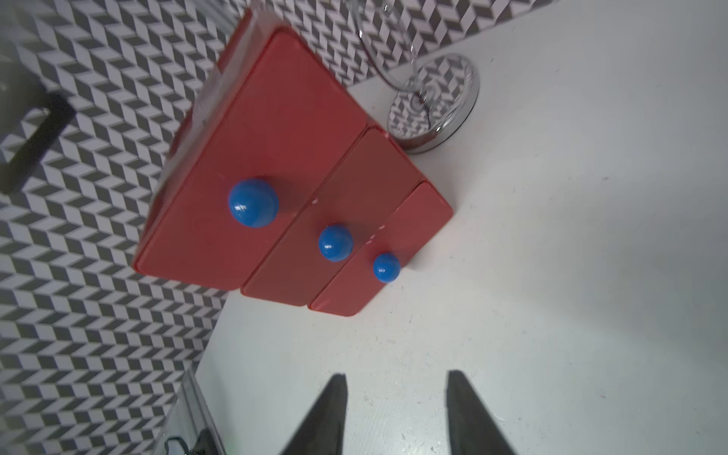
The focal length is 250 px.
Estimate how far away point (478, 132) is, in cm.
30.8
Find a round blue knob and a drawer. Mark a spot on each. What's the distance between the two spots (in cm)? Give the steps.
Round blue knob: pixel (251, 200), depth ≈ 16.6 cm
Drawer: pixel (375, 177), depth ≈ 22.1 cm
Difference in the image plane ≈ 8.5 cm
Depth difference = 22.1 − 16.6 = 5.5 cm
Distance = √(difference in the image plane² + depth difference²) = √(8.5² + 5.5²) = 10.1 cm
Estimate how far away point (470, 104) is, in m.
0.332
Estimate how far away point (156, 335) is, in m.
0.584
